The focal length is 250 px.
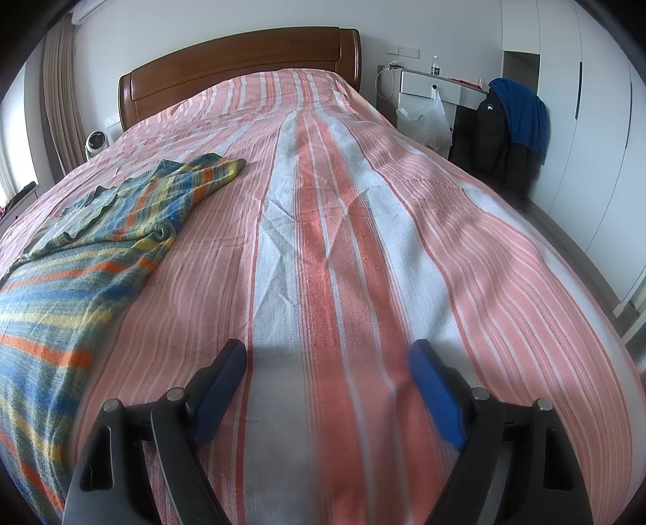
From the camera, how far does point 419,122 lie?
46.47 inches

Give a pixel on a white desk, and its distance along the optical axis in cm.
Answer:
[428,85], 102.9 cm

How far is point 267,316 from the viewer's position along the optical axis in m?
0.112

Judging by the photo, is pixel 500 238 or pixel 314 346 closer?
pixel 314 346

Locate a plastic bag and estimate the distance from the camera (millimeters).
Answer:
(428, 121), 1173 millimeters

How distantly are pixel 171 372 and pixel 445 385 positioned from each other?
0.108 meters

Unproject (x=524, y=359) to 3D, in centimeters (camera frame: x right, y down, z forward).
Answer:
(9.3, 3.9, 8.3)

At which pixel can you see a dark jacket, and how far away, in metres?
(497,133), 1.065 metres

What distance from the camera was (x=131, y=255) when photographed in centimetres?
14.0

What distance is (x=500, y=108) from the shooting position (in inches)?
37.46

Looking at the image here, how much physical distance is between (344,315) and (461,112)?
1.721 metres

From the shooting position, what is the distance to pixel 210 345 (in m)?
0.101

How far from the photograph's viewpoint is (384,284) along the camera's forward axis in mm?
125

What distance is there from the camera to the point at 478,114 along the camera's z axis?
109.8 centimetres

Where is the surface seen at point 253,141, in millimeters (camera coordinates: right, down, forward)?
(-110, -207, 337)

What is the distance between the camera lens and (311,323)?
0.109 m

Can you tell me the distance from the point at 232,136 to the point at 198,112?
3.354ft

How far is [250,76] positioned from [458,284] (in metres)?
1.556

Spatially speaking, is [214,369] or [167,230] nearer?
[214,369]

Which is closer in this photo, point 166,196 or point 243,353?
point 243,353
